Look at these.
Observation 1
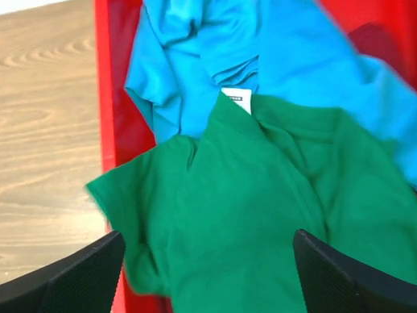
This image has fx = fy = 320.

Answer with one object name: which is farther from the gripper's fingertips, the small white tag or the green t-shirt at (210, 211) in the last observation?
The small white tag.
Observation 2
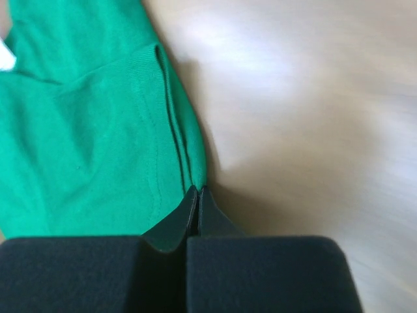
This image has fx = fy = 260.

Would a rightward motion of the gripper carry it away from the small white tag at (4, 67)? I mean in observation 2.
Yep.
